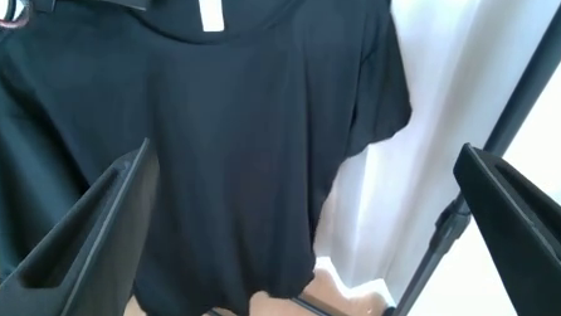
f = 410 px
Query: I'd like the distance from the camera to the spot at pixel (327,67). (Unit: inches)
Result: 20.8 in
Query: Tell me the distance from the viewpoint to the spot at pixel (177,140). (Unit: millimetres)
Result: 544 mm
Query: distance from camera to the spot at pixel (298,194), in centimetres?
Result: 69.9 cm
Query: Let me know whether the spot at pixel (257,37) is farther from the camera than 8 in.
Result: yep
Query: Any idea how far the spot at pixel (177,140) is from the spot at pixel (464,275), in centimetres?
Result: 77.3 cm
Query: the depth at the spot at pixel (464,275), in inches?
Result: 37.6 in
